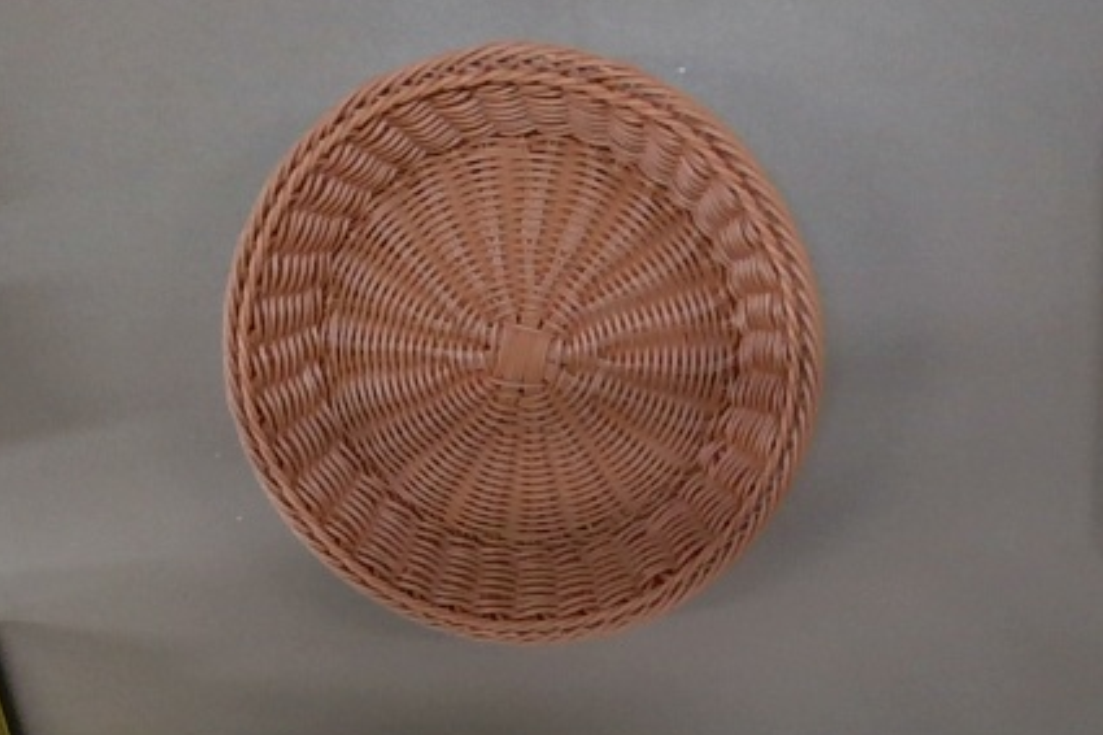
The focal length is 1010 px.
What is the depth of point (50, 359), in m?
0.56
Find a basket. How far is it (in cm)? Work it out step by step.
Location: (525, 338)
Edges: (522, 45), (522, 640)
Apparent size = 640 - 45 = 595 px
Actual size: about 28.9 cm
Distance = focal length * actual size / apparent size = 1010 * 28.9 / 595 = 49.1 cm
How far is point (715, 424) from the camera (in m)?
0.53
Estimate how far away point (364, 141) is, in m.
0.47
